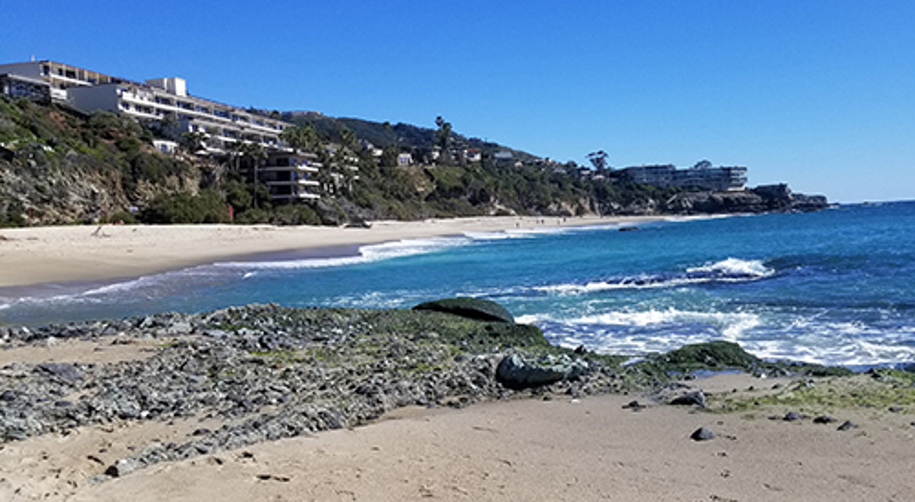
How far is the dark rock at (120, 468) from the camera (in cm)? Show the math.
Edges: (104, 473), (138, 462)
Real size: about 28.8 cm
Size in pixels = sqrt((138 - 104)^2 + (473 - 462)^2) = 36 px
Focal length: about 630 px
Depth = focal length * real size / size in pixels = 630 * 28.8 / 36 = 504.0 cm
